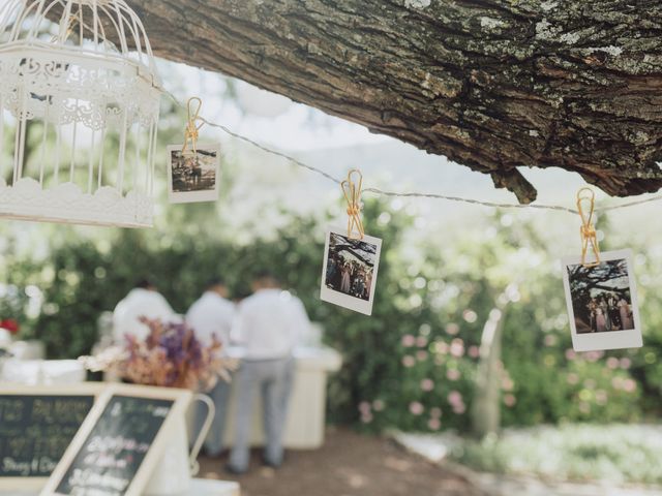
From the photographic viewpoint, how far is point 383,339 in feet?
23.9

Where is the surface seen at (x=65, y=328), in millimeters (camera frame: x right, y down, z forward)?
(-3012, 910, 7207)

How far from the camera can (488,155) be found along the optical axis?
1536 mm

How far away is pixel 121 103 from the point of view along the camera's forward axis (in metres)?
1.45

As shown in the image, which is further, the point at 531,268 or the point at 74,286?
the point at 74,286

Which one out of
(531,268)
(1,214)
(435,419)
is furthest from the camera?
(435,419)

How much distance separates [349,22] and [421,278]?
582 cm

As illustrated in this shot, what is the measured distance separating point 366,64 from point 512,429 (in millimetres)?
6885

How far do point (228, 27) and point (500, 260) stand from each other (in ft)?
17.2

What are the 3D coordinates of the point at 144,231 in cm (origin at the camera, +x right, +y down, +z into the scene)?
(-218, -19, 741)

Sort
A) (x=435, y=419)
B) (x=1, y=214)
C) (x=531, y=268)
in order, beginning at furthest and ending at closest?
1. (x=435, y=419)
2. (x=531, y=268)
3. (x=1, y=214)

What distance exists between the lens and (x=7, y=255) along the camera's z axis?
7.30 m

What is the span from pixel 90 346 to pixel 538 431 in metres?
5.27

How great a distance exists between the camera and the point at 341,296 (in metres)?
1.60

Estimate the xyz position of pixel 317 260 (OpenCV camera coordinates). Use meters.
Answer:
(-0.15, 0.14, 7.02)

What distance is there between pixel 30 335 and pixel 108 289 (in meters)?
0.98

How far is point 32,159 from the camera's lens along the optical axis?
6934 millimetres

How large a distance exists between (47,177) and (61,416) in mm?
5849

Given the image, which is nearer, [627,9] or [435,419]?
[627,9]

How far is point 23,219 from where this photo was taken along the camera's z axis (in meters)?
1.43

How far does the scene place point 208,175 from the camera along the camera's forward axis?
1769 mm

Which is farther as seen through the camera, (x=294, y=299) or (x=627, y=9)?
(x=294, y=299)

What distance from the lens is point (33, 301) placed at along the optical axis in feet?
23.7
